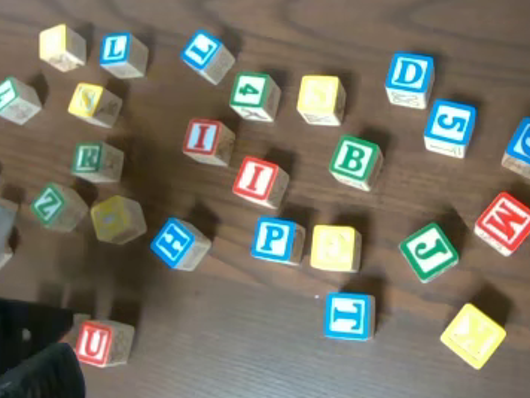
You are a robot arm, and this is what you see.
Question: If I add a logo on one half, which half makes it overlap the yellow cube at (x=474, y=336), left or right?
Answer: Right

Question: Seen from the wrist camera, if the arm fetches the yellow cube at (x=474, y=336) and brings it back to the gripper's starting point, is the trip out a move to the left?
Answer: No

